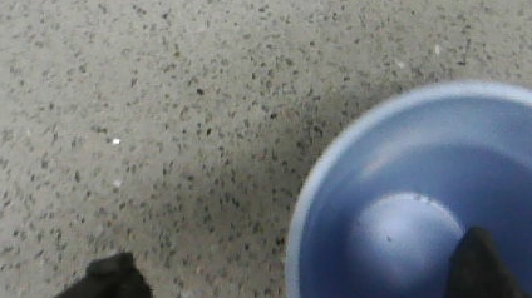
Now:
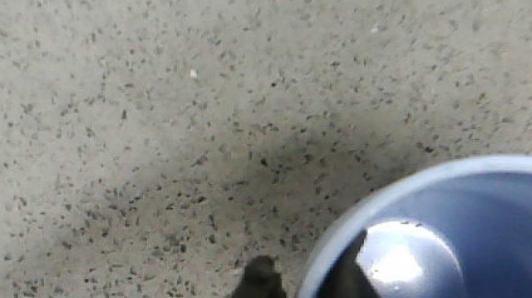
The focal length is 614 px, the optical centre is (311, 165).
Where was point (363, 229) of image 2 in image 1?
moved
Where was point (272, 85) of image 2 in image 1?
out of view
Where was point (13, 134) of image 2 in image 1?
out of view
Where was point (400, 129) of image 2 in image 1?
out of view
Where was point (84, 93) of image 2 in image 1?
out of view
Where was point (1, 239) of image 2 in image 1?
out of view
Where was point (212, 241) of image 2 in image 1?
out of view
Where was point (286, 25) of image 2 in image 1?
out of view
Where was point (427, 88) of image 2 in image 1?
out of view
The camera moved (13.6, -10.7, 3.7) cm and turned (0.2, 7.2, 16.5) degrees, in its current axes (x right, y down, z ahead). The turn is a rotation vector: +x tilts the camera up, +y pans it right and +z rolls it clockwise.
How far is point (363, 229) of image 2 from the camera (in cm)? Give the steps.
Match in image 1: it moved, so can't triangulate
Depth by eye ~ 12.1 cm
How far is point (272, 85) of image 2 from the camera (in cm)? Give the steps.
Match in image 1: out of view, so can't triangulate
Depth by eye ~ 22.9 cm
